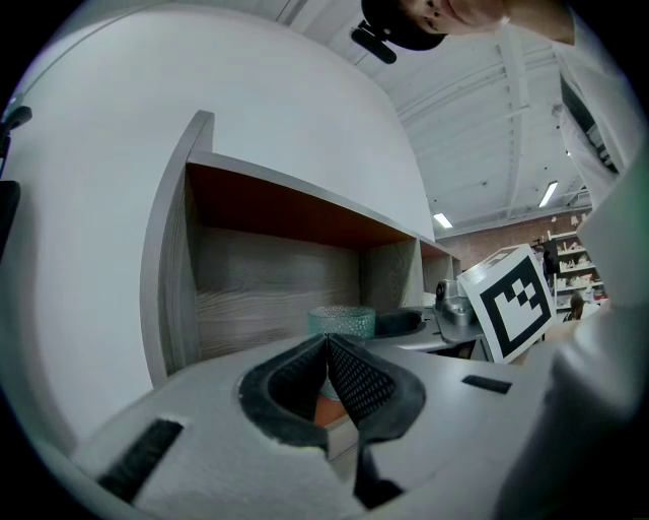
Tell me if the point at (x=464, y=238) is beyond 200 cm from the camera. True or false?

True

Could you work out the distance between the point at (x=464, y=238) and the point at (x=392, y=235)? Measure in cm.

About 553.1 cm

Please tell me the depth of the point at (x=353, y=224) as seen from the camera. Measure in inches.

About 7.2 in

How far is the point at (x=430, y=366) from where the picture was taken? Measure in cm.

About 5.1 cm

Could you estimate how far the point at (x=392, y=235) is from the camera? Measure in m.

About 0.220 m

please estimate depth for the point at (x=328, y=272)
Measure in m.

About 0.279 m

